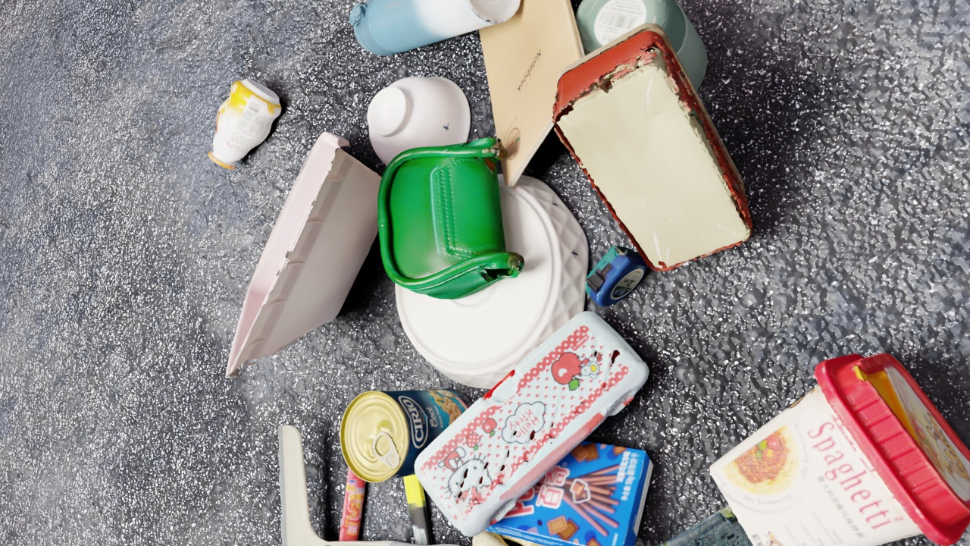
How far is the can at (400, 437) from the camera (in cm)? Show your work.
Edges: (345, 409), (466, 409)
True size ≈ 10.8 cm
Size in pixels = 466 − 345 = 121 px
Focal length ≈ 700 px
Distance from the camera = focal length × true size ÷ size in pixels = 700 × 10.8 ÷ 121 = 62.5 cm
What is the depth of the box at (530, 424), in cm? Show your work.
Edges: (436, 505), (621, 337)
True size ≈ 20.3 cm
Size in pixels = √((621 − 436)² + (505 − 337)²) = 250 px
Distance from the camera = focal length × true size ÷ size in pixels = 700 × 20.3 ÷ 250 = 56.8 cm
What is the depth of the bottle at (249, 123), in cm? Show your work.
Edges: (264, 85), (219, 165)
True size ≈ 11.4 cm
Size in pixels = √((264 − 219)² + (165 − 85)²) = 92 px
Distance from the camera = focal length × true size ÷ size in pixels = 700 × 11.4 ÷ 92 = 86.7 cm
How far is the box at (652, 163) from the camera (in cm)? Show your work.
Edges: (596, 51), (708, 255)
True size ≈ 16.8 cm
Size in pixels = √((708 − 596)² + (255 − 51)²) = 233 px
Distance from the camera = focal length × true size ÷ size in pixels = 700 × 16.8 ÷ 233 = 50.5 cm
